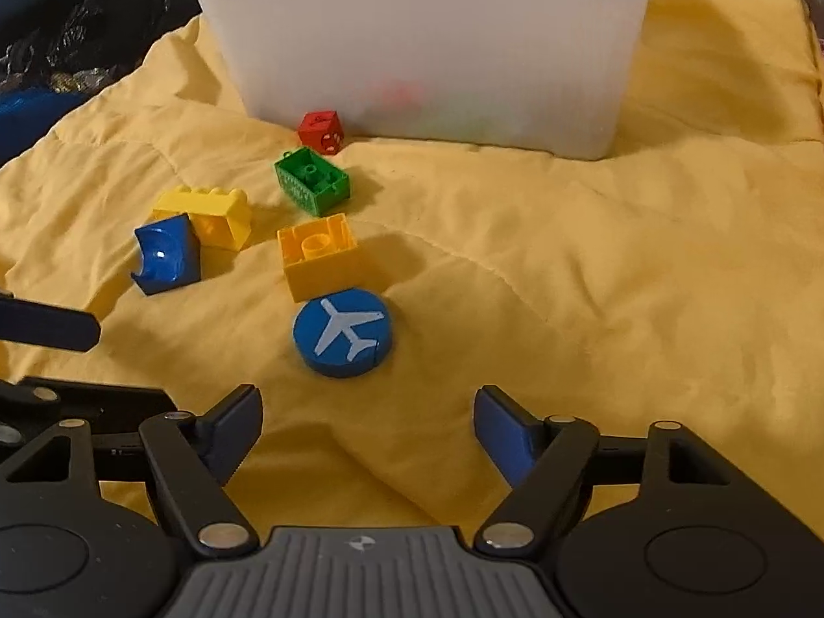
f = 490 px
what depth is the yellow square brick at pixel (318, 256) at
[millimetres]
199 millimetres.
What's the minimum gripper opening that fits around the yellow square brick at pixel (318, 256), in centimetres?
Just about 3.1 centimetres.
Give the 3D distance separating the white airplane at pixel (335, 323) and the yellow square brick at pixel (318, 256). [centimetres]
About 2.9 centimetres.
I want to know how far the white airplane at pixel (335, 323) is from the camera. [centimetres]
Maybe 19.2 centimetres.
